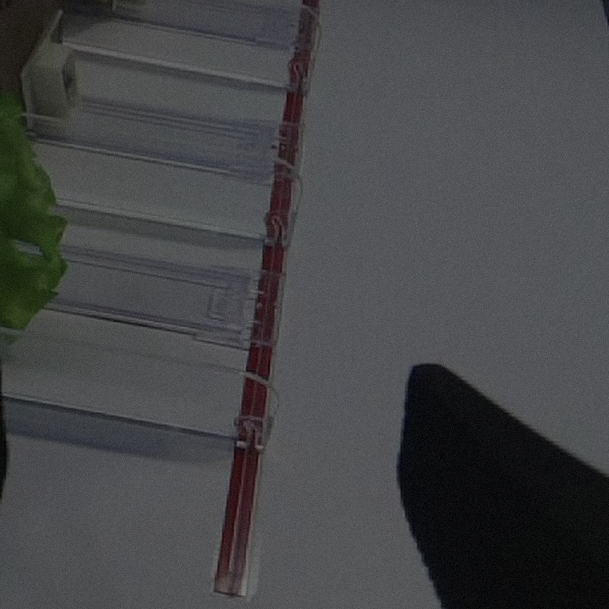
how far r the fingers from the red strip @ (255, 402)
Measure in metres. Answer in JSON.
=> {"value_m": 0.196}
